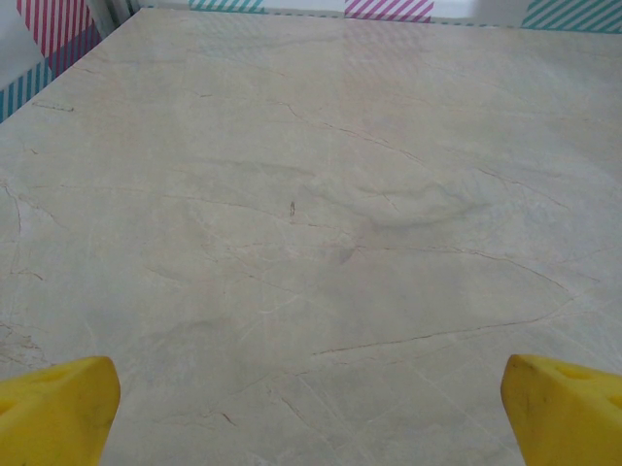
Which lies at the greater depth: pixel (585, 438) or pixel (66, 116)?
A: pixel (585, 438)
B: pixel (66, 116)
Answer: B
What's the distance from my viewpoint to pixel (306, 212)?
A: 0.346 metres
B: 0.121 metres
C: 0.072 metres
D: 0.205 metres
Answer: D
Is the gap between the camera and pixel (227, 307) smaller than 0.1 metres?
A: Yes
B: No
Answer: B
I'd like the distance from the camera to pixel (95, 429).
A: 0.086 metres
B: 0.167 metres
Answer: A
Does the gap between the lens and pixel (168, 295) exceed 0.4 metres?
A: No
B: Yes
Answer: A
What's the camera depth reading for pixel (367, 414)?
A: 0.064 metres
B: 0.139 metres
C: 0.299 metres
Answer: B
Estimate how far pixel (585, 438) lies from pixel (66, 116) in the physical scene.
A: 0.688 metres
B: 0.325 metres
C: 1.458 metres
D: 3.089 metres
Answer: B
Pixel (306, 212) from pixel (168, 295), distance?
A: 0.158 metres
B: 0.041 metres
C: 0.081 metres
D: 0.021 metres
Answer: C
